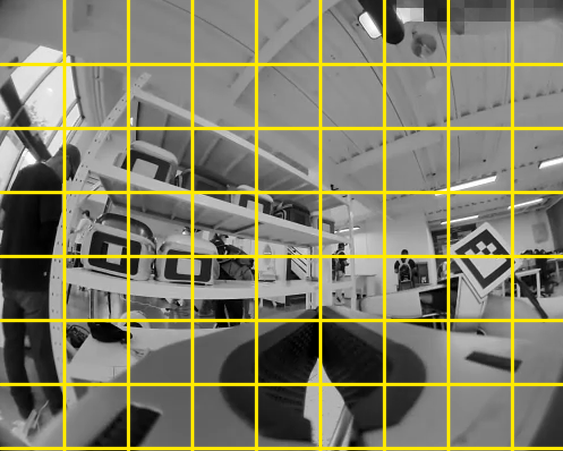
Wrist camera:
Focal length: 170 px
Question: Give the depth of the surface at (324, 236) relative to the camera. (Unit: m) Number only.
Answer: 1.30

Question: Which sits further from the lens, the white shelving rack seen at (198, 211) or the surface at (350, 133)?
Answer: surface at (350, 133)

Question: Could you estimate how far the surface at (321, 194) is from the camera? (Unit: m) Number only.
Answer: 1.53

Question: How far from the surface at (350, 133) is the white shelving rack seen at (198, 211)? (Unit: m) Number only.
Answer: 2.01

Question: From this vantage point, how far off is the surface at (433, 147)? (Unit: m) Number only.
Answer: 1.78

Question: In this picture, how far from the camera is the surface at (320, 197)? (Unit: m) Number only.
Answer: 1.61

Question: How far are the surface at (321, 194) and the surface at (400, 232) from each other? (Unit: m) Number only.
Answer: 3.94

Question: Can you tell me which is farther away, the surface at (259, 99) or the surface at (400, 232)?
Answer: surface at (400, 232)

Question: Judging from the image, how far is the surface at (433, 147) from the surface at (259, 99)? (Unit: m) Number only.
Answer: 2.44

